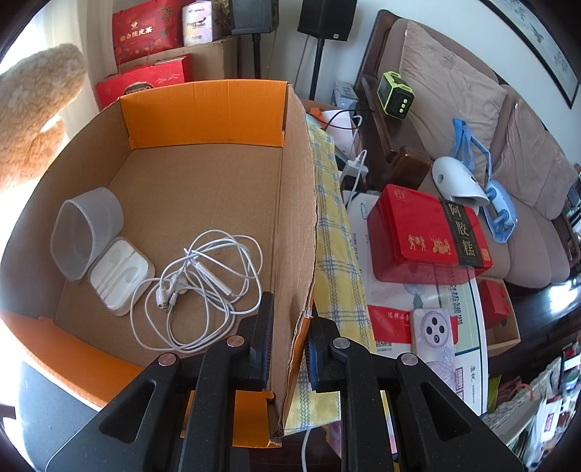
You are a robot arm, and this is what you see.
Of point [208, 283] and point [178, 160], the one in front from the camera's view is point [208, 283].
The camera is separated from point [401, 318] by 257 mm.
Of point [444, 93] and point [242, 226], the lower depth value goes to point [242, 226].
Point [127, 299] sits 151 mm from the camera.
The estimated distance from point [401, 318] to point [444, 93] is 784 mm.
The camera is separated from point [314, 407] by 130 mm.
